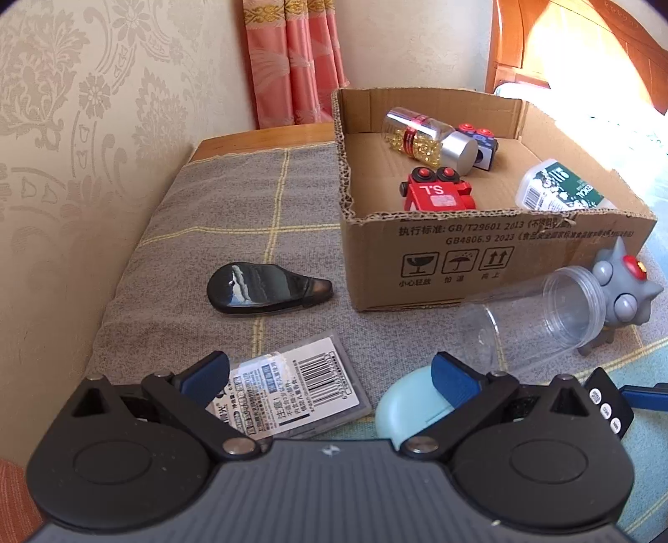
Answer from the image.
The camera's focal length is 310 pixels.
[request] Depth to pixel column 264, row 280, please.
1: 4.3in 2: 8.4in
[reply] 2
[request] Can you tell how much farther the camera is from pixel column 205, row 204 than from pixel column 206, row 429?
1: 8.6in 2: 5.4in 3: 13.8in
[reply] 1
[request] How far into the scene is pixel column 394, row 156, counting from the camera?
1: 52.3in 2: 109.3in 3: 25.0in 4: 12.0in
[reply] 4
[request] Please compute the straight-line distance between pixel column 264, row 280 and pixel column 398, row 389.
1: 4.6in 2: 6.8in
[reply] 1
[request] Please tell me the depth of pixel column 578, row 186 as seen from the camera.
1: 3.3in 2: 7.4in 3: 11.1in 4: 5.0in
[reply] 2
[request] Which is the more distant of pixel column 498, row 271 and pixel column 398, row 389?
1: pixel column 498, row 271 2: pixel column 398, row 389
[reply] 1
